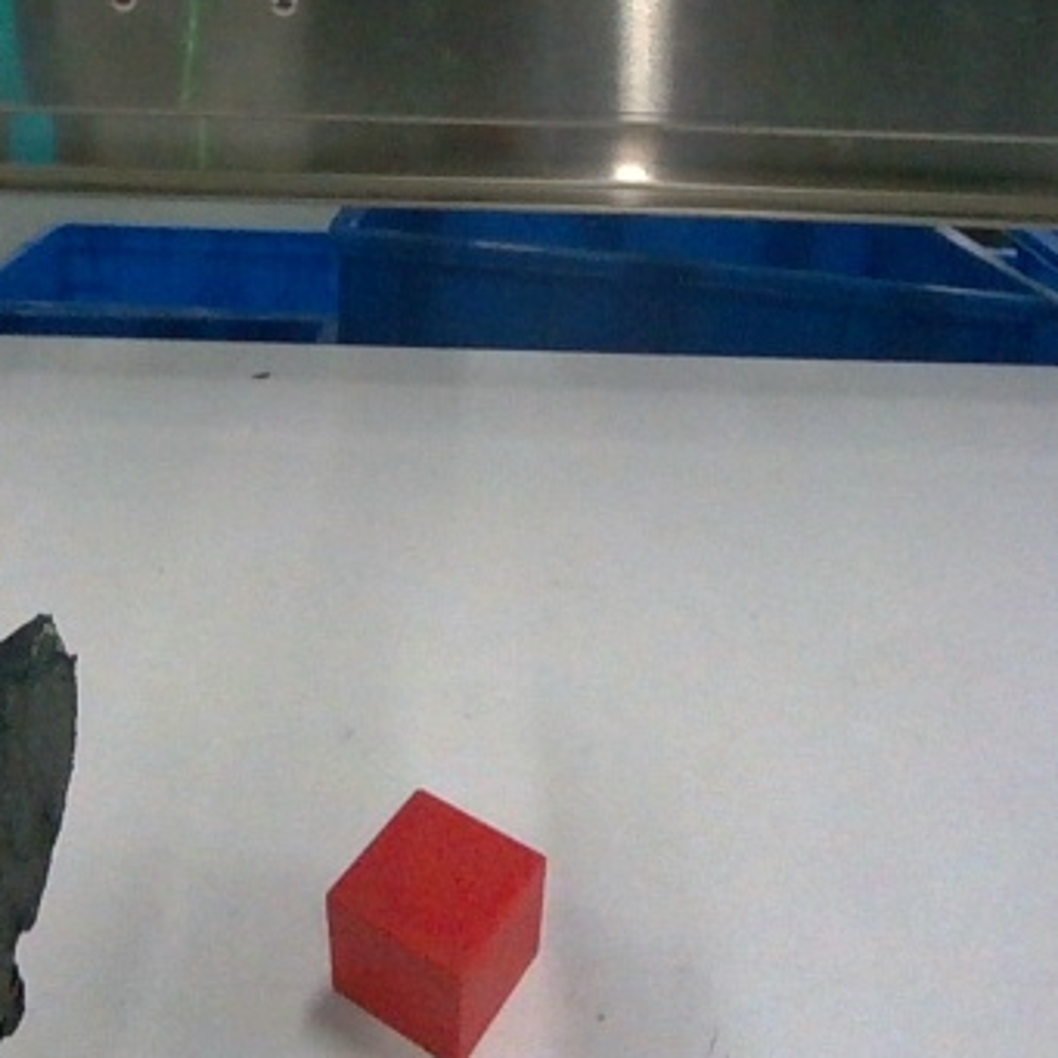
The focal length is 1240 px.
the magnetic block est. width - 5 cm
closer one (the magnetic block, the white counter) - The magnetic block
